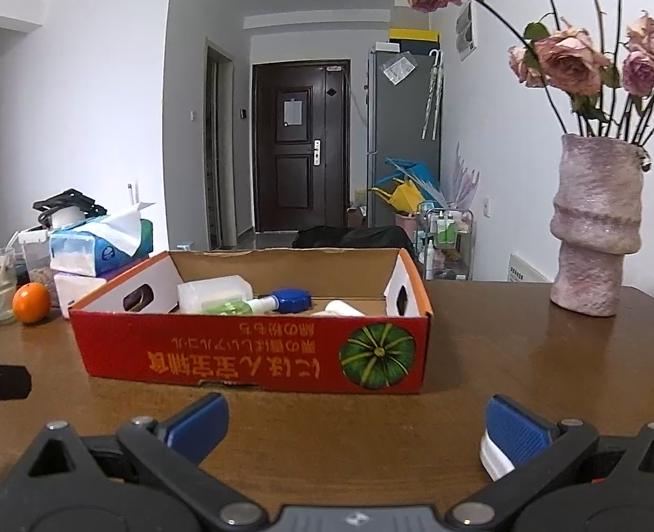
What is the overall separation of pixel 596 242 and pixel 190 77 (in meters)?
3.293

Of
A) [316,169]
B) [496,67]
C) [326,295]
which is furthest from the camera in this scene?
[316,169]

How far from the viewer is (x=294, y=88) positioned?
449.0 centimetres

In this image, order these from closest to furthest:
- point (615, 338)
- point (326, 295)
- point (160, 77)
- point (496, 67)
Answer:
point (615, 338) → point (326, 295) → point (496, 67) → point (160, 77)

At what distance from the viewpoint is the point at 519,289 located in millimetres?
570

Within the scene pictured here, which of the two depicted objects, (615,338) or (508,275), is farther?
(508,275)

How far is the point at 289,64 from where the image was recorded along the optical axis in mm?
4397

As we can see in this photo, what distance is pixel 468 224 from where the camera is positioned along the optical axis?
197.0cm

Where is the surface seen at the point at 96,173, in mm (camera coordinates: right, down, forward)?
(-1776, -738, 2629)

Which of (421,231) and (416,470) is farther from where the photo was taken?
(421,231)

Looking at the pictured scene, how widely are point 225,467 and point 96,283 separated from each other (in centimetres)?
34.6

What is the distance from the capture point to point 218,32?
3369mm

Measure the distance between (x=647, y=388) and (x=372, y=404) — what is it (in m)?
0.275

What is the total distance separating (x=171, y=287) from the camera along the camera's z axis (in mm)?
511

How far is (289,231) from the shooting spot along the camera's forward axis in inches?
193.57

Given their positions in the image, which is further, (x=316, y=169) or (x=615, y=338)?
(x=316, y=169)

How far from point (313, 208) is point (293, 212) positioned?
0.826 ft

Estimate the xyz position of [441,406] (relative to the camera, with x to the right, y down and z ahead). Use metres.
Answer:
(0.091, 0.111, 0.294)

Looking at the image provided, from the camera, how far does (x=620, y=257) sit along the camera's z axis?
0.431 m

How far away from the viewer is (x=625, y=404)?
0.263 m

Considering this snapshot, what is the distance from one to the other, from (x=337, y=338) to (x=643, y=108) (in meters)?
0.457

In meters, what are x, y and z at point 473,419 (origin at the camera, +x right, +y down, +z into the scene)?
(0.111, 0.116, 0.273)

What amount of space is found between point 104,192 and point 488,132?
2.636 meters
